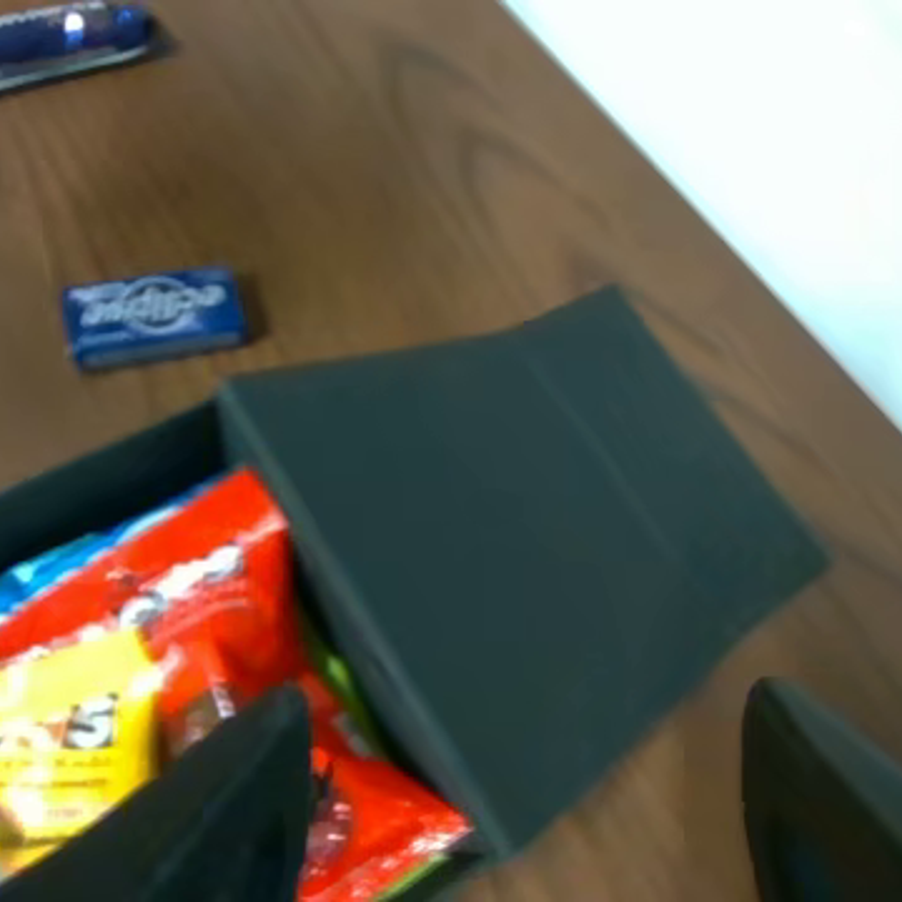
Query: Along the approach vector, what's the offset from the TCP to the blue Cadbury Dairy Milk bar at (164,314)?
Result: It's 29.7 cm.
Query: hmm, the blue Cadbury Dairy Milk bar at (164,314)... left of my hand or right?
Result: Left, that's it.
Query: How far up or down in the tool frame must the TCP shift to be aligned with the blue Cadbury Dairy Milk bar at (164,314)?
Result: It's 3.0 cm down.
